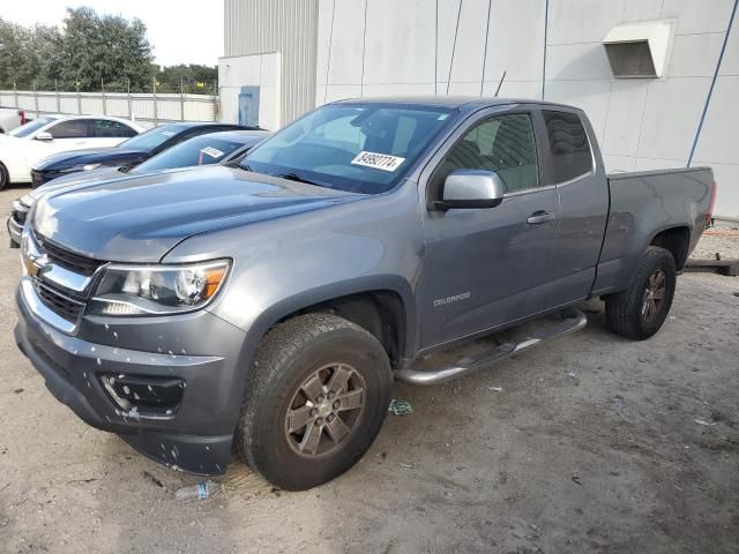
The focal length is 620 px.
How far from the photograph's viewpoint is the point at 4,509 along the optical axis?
265cm

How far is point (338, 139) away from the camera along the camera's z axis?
3.68 meters

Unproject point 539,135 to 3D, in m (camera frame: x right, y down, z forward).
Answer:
(1.06, -0.88, 3.88)

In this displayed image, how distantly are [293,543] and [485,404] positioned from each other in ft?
5.65

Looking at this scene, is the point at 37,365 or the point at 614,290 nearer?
the point at 37,365

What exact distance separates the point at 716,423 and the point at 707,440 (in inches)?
10.7

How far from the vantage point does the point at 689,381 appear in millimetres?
4402

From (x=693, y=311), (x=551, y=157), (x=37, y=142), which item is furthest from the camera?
(x=37, y=142)

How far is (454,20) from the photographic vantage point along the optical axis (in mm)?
12570

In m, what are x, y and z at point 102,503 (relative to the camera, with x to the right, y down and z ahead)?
(-1.18, 1.00, 2.74)

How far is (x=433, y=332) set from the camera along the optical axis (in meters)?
3.26

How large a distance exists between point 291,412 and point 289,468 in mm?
253

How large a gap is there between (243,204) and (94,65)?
55.7 metres

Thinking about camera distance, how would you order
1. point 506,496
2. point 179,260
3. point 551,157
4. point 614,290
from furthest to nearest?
point 614,290
point 551,157
point 506,496
point 179,260

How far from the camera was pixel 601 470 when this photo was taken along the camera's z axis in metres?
3.23

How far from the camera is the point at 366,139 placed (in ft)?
11.6

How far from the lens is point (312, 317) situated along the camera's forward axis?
2.74m

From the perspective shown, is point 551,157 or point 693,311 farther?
point 693,311

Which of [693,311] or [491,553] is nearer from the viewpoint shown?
[491,553]

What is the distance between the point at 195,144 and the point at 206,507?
189 inches

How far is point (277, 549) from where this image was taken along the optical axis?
252 centimetres

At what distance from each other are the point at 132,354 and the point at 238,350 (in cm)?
40

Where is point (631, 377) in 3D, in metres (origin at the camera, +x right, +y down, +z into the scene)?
(1.86, 0.72, 4.42)
